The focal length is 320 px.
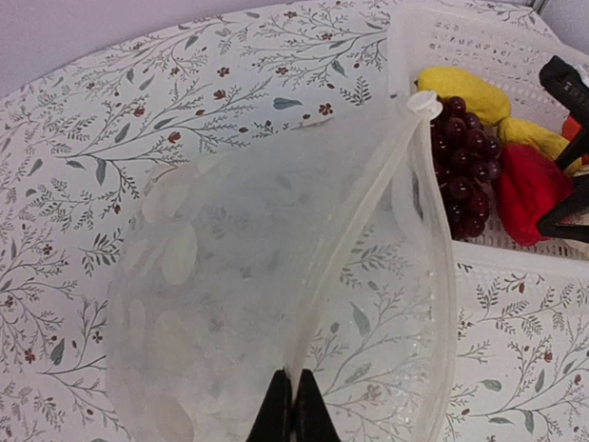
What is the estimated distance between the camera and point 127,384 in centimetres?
25.5

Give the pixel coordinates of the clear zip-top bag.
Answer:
(228, 279)

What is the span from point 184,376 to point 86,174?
0.26 metres

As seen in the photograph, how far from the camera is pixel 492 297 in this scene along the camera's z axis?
263 millimetres

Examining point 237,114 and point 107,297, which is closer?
point 107,297

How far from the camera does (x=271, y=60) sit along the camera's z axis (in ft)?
1.22

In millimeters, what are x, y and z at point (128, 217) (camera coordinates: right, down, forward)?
(-172, -3, 308)

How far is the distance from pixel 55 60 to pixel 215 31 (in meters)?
0.29

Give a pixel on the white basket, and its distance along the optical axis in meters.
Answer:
(485, 41), 0.269 meters

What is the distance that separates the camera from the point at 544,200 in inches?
8.61

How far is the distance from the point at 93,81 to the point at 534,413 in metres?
0.69

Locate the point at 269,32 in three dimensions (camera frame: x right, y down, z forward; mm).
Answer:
(-34, -257, 394)

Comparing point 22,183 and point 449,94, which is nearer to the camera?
point 449,94

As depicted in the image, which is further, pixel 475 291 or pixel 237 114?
pixel 237 114

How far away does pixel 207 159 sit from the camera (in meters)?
0.33

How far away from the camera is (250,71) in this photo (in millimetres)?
367

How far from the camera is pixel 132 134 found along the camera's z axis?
0.34 meters

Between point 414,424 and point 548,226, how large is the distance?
20.5cm

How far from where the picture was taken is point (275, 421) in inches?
2.59
